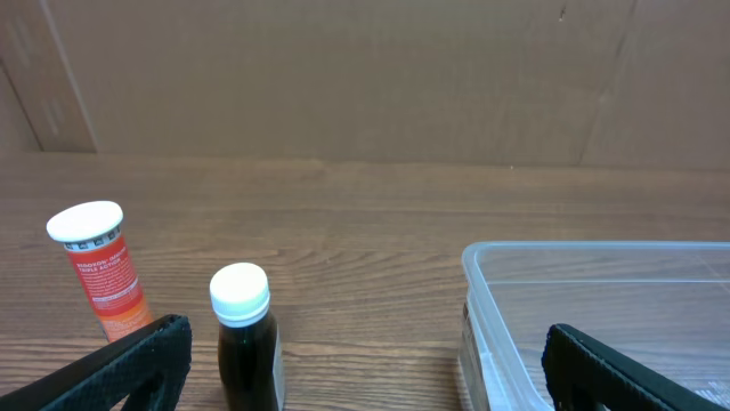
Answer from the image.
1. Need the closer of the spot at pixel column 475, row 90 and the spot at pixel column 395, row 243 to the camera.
spot at pixel column 395, row 243
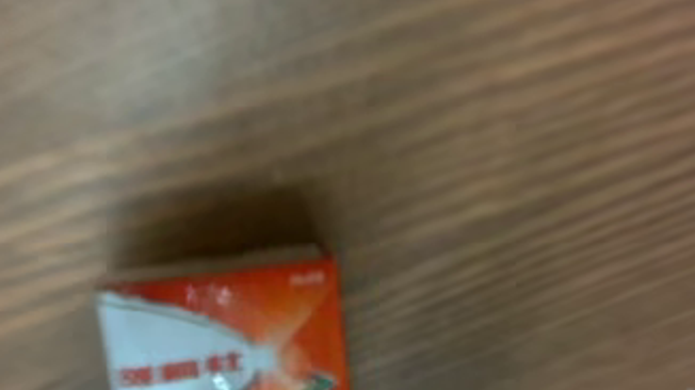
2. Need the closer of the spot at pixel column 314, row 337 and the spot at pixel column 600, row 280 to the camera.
spot at pixel column 314, row 337
